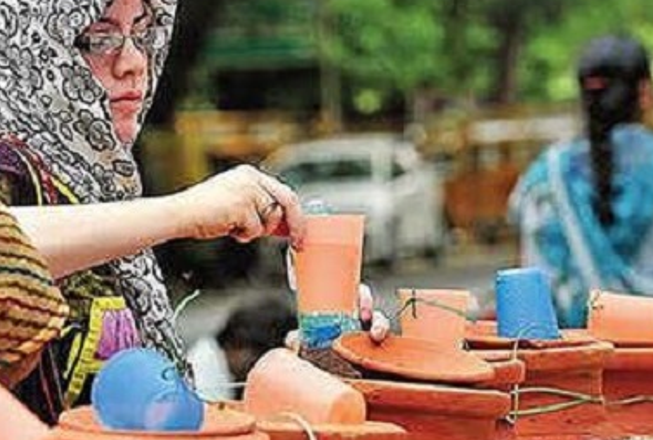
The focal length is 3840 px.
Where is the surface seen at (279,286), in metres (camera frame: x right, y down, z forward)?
(-0.39, 0.56, 32.30)

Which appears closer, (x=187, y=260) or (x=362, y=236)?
(x=362, y=236)

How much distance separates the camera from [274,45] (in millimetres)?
48644

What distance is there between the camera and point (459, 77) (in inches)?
2283

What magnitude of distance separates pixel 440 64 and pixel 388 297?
2463 centimetres

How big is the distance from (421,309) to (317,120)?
4327 centimetres

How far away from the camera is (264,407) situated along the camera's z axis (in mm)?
4720

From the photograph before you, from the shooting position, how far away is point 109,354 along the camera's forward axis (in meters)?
5.51

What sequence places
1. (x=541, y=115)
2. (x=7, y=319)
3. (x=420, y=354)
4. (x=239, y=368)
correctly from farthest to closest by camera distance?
(x=541, y=115) → (x=239, y=368) → (x=420, y=354) → (x=7, y=319)

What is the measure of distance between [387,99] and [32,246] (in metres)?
54.1

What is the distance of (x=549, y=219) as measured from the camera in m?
10.5

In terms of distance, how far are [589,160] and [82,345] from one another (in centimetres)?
522

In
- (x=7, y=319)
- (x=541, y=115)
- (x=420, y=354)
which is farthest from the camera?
(x=541, y=115)

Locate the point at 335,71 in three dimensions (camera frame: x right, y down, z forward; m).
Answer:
(0.12, -2.10, 54.53)

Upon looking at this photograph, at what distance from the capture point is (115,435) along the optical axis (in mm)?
4159

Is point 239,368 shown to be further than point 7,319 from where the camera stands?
Yes

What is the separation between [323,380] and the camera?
457 centimetres

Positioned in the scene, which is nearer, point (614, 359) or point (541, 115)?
point (614, 359)

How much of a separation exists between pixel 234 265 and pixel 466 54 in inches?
930

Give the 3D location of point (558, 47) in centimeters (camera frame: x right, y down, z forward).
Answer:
(405, -301, 6714)

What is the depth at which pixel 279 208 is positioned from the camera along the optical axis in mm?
5201

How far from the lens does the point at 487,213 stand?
43.4 meters

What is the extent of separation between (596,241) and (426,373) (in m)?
5.51
